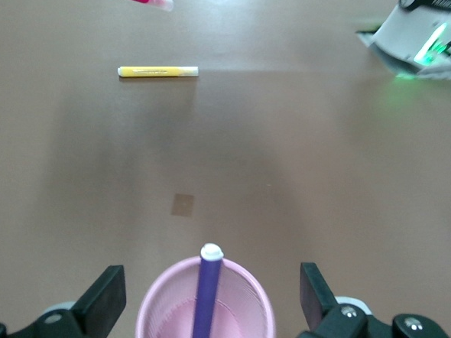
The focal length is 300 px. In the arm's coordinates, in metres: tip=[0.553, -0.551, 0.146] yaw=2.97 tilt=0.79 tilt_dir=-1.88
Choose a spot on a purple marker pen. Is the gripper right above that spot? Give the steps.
Purple marker pen: pixel (208, 290)
Where the gripper would land: (212, 276)
Gap right in the image ≈ -0.002 m
Gap up in the image ≈ -0.004 m
Image right, in the arm's axes = (cos(yaw), sin(yaw)) = (cos(2.97), sin(2.97)) = (-0.985, 0.171)
Image up, in the arm's axes = (-sin(yaw), cos(yaw)) = (-0.171, -0.985)
Move = gap right × image right + gap up × image up = -0.002 × (-0.985, 0.171) + (-0.004) × (-0.171, -0.985) = (0.003, 0.004) m
Goal = tip + move = (0.553, -0.551) + (0.003, 0.004) = (0.556, -0.547) m
Length of the move = √(0.003² + 0.004²) = 0.005 m
Lined up (within 0.02 m)? 0.005 < 0.02, so yes
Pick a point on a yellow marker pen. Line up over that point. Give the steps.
Yellow marker pen: pixel (157, 71)
Where the gripper would land: (212, 276)
Gap right in the image ≈ -0.097 m
Gap up in the image ≈ 0.379 m
Image right, in the arm's axes = (cos(yaw), sin(yaw)) = (cos(2.97), sin(2.97)) = (-0.985, 0.171)
Image up, in the arm's axes = (-sin(yaw), cos(yaw)) = (-0.171, -0.985)
Move = gap right × image right + gap up × image up = -0.097 × (-0.985, 0.171) + 0.379 × (-0.171, -0.985) = (0.031, -0.390) m
Goal = tip + move = (0.553, -0.551) + (0.031, -0.390) = (0.584, -0.941) m
Length of the move = √(0.031² + (-0.390)²) = 0.391 m
Already lined up (within 0.02 m)? 0.391 ≥ 0.02, so no
